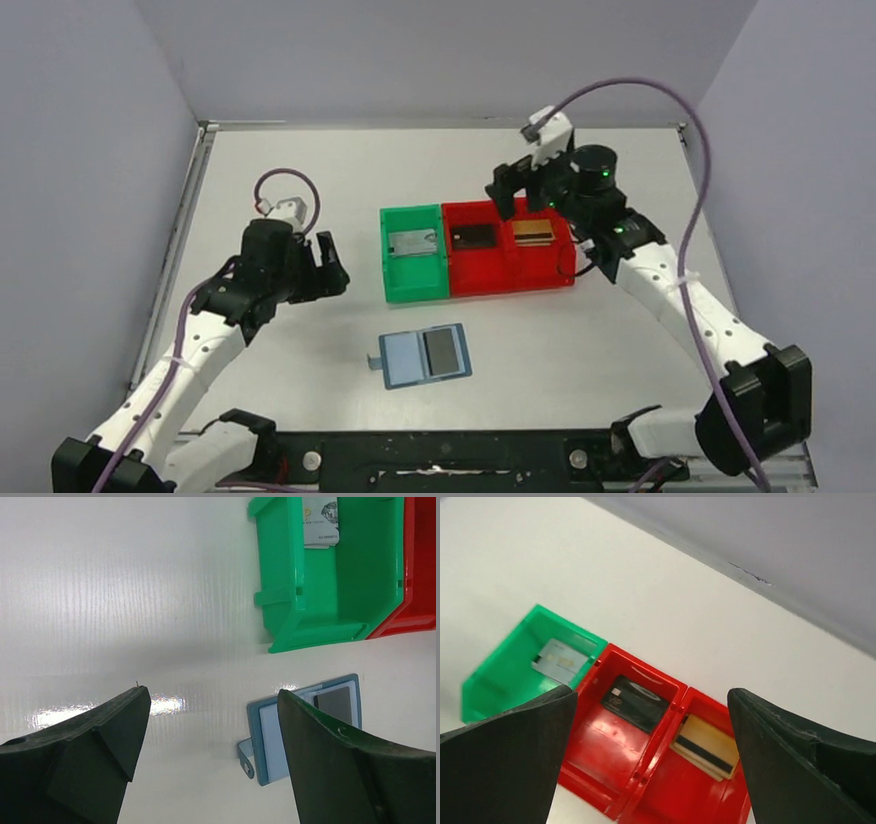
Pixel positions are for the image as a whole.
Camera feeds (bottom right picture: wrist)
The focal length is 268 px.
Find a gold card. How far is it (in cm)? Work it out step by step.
Position in the image: (707, 745)
Opposite edges: (697, 767), (719, 731)
Size in the image = sqrt((719 - 697)^2 + (767 - 731)^2) = 42 px
Actual size: about 6.0 cm
Depth = focal length * actual size / size in the image = 268 * 6.0 / 42 = 38.3 cm
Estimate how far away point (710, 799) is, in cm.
35.5
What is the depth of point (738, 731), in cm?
13.2
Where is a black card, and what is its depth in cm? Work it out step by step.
Position in the image: (637, 703)
Opposite edges: (624, 720), (644, 688)
Size in the image = sqrt((644 - 624)^2 + (720 - 688)^2) = 38 px
Actual size: about 5.5 cm
Depth = focal length * actual size / size in the image = 268 * 5.5 / 38 = 38.8 cm
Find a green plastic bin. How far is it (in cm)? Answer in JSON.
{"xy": [498, 675], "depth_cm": 35.3}
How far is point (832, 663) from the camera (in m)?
0.458
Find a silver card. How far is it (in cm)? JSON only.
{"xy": [561, 660], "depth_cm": 41.0}
